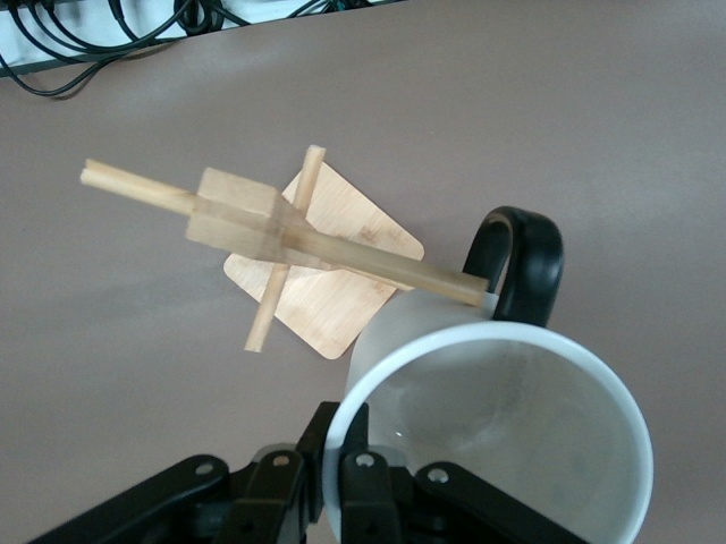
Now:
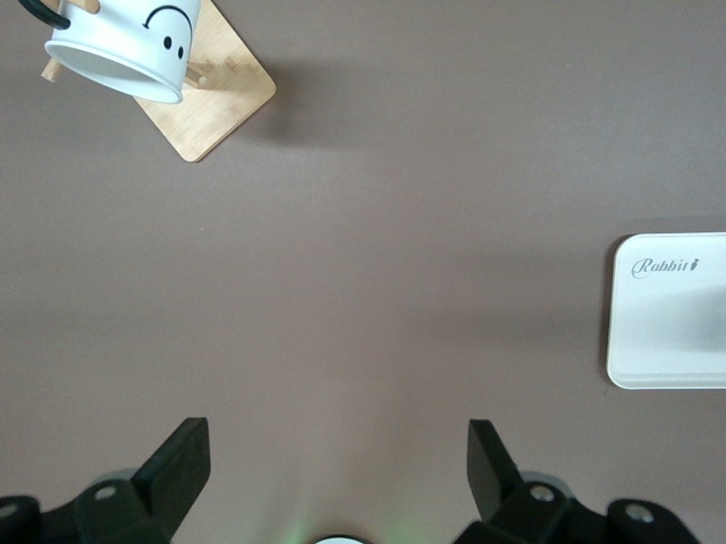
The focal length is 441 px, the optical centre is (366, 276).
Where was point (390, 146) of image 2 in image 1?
[571, 289]
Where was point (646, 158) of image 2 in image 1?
out of view
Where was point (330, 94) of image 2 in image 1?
hidden
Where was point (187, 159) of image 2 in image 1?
[330, 357]
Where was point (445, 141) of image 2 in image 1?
[633, 269]
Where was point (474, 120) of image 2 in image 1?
[661, 239]
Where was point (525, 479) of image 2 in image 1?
on the gripper
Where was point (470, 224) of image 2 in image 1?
[684, 359]
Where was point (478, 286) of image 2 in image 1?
[712, 430]
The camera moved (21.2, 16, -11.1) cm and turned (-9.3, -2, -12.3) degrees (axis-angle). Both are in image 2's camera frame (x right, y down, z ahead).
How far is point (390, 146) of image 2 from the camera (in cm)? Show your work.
In image 1: (571, 289)
Lens distortion: small
Without the rotation = (571, 289) rotated by (9.3, 2, 12.3) degrees = (590, 263)
Disparity in x = 590 - 390 = 200 px
Pixels from centre = 590 - 366 = 224 px
Depth = (focal length × move right - pixels from centre × move ahead) / disparity = (441 × 21.2 - 224 × (-11.1)) / 200 = (9349.2 - (-2486.4)) / 200 = 11835.6 / 200 = 59.2 cm
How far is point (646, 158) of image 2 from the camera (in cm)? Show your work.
In image 1: out of view, so can't triangulate
Estimated depth ≈ 57.6 cm
